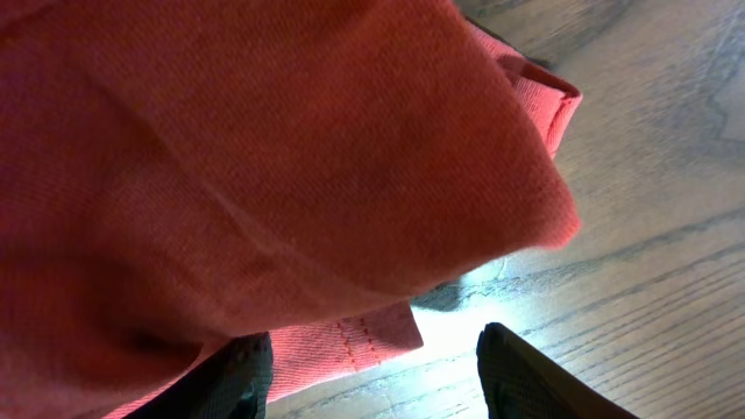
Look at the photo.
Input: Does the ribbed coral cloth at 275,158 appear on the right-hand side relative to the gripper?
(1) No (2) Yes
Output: (1)
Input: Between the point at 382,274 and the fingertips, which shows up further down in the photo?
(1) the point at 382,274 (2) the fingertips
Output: (2)
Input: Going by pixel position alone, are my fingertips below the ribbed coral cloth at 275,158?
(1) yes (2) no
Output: (1)
